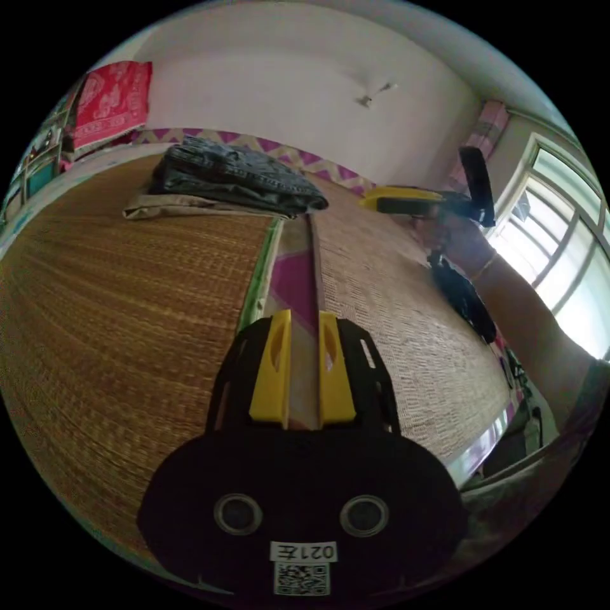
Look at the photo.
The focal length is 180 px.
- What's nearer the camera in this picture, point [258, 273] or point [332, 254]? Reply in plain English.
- That would be point [258, 273].
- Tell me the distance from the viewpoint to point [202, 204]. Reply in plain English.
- Approximately 29.9 cm.
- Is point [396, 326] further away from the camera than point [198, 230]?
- Yes.
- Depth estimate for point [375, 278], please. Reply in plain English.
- It's 44.1 cm away.
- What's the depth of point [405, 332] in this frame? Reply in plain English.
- Around 35.5 cm.
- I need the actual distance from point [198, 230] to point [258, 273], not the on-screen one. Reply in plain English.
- Close to 15.3 cm.
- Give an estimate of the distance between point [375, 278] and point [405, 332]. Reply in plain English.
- Looks like 16.1 cm.
